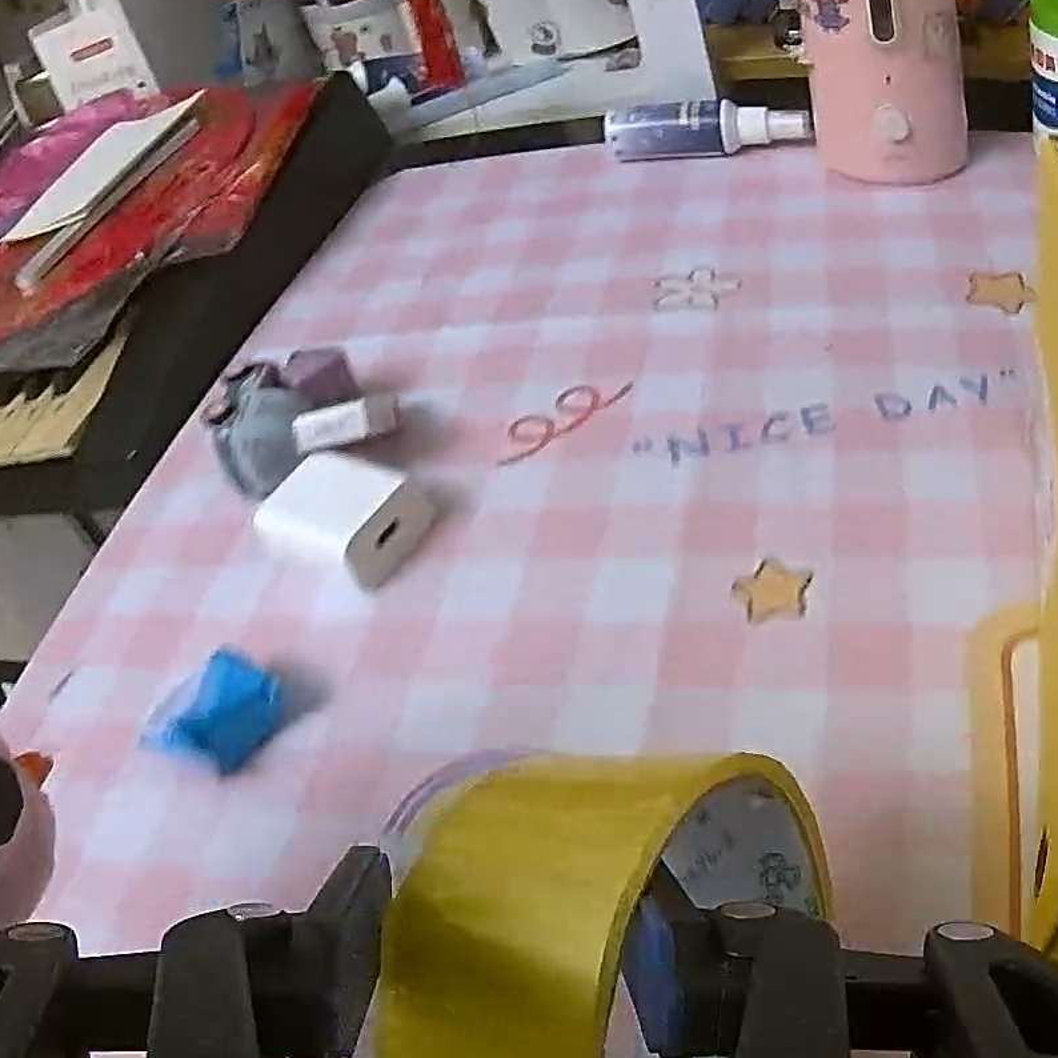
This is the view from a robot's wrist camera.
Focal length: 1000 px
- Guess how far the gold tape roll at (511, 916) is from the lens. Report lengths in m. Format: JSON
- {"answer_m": 0.121}
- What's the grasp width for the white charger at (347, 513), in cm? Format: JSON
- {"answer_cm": 5.8}
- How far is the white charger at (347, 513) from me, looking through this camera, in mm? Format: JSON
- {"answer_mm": 354}
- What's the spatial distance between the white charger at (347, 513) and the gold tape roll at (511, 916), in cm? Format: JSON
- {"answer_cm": 25.2}
